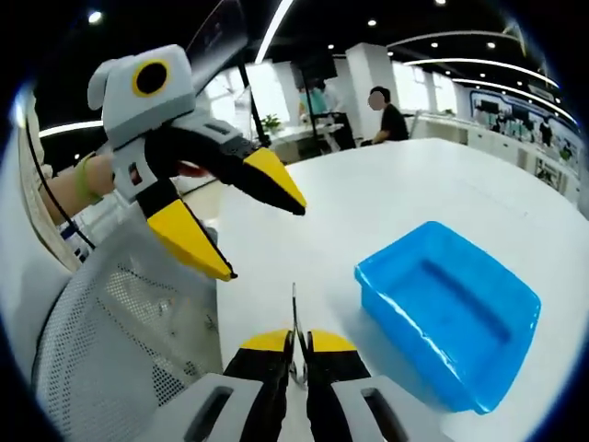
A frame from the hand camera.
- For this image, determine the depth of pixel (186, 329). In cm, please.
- 18.2 cm
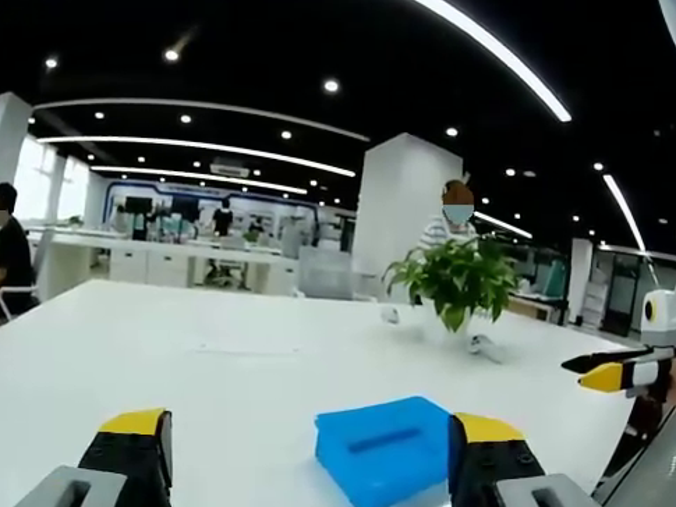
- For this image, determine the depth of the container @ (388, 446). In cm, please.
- 31.3 cm
